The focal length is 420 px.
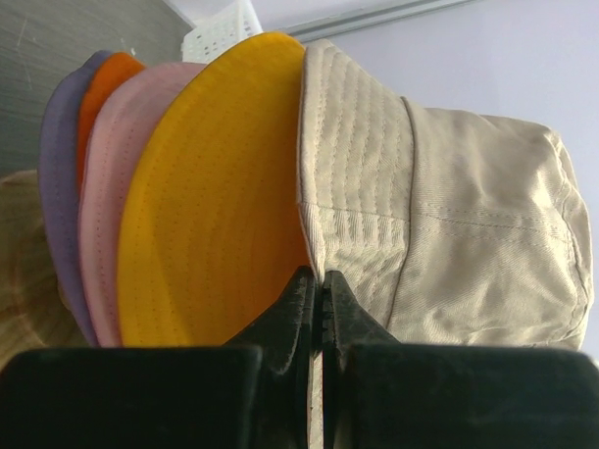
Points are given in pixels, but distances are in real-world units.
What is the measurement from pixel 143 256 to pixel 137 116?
59mm

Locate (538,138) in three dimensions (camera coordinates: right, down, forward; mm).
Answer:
(129, -46, 221)

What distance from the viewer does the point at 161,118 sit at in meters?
0.174

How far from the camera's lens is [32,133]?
30.3cm

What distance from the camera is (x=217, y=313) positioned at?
16.8cm

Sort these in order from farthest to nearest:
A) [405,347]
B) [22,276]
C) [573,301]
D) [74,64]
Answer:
[74,64] → [22,276] → [573,301] → [405,347]

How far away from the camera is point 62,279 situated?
0.166m

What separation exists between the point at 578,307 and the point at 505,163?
0.082 meters

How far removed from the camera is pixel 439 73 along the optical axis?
2.658 feet

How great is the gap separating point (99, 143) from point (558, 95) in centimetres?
86.8

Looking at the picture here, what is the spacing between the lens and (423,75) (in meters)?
0.815

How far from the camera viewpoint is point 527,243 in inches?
7.77

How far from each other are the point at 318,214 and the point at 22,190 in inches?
8.07

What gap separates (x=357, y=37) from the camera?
82.4cm

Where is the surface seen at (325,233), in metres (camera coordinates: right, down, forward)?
(0.010, 0.003, 0.158)

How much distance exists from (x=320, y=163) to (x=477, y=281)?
3.82 inches

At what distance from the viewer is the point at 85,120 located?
17.6 cm

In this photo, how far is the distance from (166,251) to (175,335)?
0.109ft

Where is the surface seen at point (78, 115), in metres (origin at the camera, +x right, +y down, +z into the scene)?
(-0.090, -0.045, 0.177)

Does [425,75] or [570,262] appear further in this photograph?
[425,75]

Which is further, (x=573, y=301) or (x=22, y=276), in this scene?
(x=22, y=276)

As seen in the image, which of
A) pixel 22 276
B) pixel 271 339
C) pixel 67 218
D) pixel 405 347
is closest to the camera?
pixel 405 347

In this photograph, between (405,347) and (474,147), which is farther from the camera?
(474,147)
